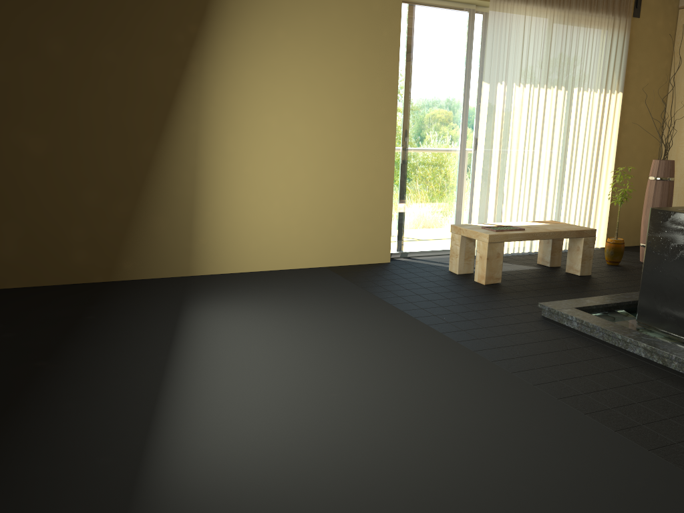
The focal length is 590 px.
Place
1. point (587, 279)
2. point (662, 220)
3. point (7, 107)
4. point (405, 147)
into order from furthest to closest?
point (405, 147) > point (587, 279) > point (7, 107) > point (662, 220)

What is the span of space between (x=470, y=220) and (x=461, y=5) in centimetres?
198

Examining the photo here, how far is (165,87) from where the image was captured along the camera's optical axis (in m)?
4.30

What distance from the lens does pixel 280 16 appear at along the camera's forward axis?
454cm

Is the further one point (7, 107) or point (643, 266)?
point (7, 107)

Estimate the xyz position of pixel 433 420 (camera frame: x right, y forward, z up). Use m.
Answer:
(0.37, 2.40, -0.70)

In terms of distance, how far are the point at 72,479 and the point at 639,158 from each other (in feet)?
20.5

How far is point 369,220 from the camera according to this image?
517cm

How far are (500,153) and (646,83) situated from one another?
2.00 metres

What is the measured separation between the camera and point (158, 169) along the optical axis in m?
4.38

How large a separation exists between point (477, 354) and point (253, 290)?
178 centimetres

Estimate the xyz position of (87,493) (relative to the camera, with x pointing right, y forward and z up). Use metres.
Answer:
(-0.80, 1.85, -0.77)

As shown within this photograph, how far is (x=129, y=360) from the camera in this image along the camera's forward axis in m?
2.92

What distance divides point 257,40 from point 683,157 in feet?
15.1

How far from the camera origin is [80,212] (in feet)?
13.9

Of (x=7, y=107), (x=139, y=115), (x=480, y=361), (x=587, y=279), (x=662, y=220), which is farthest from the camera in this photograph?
(x=587, y=279)

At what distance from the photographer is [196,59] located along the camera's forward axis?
435cm

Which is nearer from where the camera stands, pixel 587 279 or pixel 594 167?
pixel 587 279

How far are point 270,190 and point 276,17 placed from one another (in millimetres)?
1322

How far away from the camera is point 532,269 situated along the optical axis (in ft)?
17.1

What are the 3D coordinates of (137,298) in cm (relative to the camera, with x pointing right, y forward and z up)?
(-138, 398, -34)

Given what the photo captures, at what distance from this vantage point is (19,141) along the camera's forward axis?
399cm
